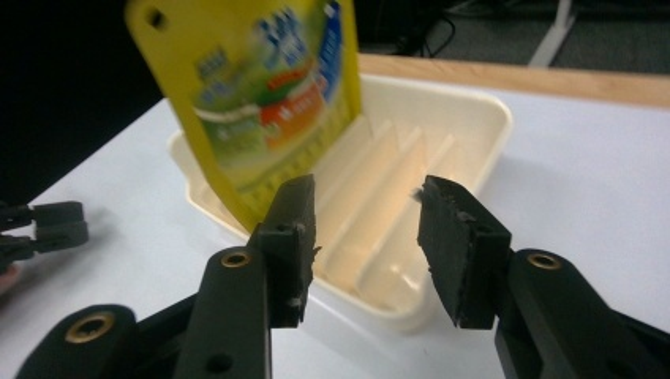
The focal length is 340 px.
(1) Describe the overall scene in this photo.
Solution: A black gripper with two open jaws reaches over a white table toward a cream-coloured tray with a ridged bottom. A yellow pouch with colourful printing stands in the tray. Another dark gripper-like part is visible at the left edge, and the background is dark.
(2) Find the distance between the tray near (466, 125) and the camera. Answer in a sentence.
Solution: That's 0.24 m.
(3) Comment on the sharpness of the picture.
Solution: The image is somewhat soft, and the printing on the packaging is blurred.
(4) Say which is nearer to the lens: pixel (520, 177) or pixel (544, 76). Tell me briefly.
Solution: Going with pixel (520, 177).
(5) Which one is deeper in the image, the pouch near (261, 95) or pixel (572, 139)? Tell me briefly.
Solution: Looks like pixel (572, 139).
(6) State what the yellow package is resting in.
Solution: The yellow package is in the cream-coloured tray.
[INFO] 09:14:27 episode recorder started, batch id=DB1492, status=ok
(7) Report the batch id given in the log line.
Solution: DB1492
